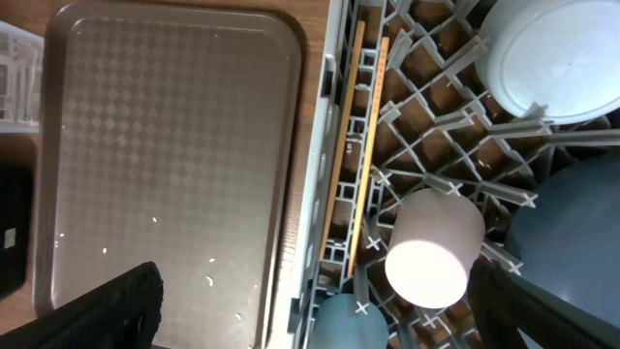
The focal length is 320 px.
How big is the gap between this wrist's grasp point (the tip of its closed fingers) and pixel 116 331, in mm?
50

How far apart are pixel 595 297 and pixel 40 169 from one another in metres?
0.558

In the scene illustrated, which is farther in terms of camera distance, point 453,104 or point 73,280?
point 73,280

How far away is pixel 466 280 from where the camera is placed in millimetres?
215

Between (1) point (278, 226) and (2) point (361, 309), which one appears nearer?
(2) point (361, 309)

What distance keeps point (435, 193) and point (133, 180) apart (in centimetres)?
33.1

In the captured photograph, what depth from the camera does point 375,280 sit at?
1.111ft

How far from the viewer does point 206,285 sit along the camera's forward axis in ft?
1.200

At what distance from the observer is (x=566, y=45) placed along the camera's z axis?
20.9 cm

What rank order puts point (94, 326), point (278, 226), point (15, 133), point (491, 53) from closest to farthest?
point (94, 326)
point (491, 53)
point (278, 226)
point (15, 133)

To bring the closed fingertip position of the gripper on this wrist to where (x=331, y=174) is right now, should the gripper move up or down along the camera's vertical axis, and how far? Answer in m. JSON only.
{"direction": "up", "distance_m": 0.034}

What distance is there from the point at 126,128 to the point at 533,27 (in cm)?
39.8

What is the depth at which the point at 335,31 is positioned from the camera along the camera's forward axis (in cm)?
23.0

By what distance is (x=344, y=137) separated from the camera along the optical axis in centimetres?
31.3

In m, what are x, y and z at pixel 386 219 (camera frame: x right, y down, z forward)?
(0.081, 0.048, 0.324)

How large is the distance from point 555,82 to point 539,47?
3.0cm

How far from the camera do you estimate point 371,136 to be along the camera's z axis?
31.0cm

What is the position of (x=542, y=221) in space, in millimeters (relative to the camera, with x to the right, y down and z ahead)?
(186, 38, 246)

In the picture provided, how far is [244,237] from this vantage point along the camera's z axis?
35.5 cm

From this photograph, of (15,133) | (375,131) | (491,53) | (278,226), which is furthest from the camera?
(15,133)

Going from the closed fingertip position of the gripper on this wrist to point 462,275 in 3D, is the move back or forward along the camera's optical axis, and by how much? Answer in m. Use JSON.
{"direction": "forward", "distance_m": 0.120}

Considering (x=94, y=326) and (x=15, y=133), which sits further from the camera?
(x=15, y=133)

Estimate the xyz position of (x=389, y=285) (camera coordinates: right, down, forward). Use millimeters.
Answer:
(89, 121, 338)

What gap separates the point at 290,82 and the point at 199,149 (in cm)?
12.7

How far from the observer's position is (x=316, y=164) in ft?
0.782

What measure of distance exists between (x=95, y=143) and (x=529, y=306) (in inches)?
17.02

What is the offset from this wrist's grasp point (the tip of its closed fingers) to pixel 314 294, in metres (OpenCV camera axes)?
(0.008, 0.094, 0.240)
